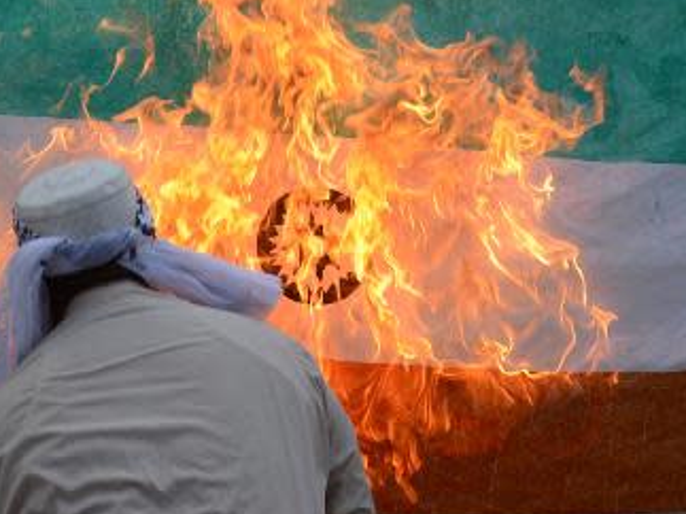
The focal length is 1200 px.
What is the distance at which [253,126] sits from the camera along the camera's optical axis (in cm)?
343

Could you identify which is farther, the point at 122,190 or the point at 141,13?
the point at 141,13

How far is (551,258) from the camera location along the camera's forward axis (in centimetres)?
345

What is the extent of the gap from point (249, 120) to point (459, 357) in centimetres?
91

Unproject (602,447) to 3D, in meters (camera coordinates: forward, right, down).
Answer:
(3.47, 0.75, 0.55)

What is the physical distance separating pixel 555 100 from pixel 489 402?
2.92 ft

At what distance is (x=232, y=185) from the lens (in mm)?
3419

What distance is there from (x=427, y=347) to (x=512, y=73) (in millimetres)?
824

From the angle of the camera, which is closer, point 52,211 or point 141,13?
point 52,211

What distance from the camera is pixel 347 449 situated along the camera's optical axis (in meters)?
2.07

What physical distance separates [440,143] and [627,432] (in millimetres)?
991

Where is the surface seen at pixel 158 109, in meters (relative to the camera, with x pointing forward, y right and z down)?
(3.43, -0.53, -0.42)

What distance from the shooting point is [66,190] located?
6.53ft

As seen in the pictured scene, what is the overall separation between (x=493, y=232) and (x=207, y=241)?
0.82 meters

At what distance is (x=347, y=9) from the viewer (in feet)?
11.1

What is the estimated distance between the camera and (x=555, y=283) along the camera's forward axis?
3.45m

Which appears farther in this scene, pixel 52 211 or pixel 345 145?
pixel 345 145

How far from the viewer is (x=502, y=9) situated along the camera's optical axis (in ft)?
11.2

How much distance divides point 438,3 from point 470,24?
11 cm

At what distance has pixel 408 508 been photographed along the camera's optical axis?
3476 mm

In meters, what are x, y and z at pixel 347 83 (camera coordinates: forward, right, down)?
(3.40, 0.01, -0.49)
